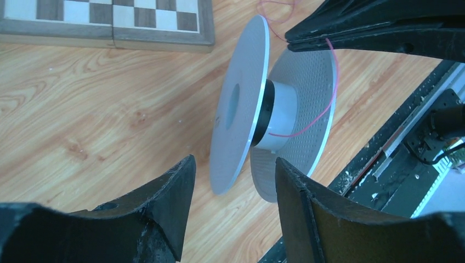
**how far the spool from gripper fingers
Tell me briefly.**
From the end effector fingertips to the spool it is 3.2 inches.

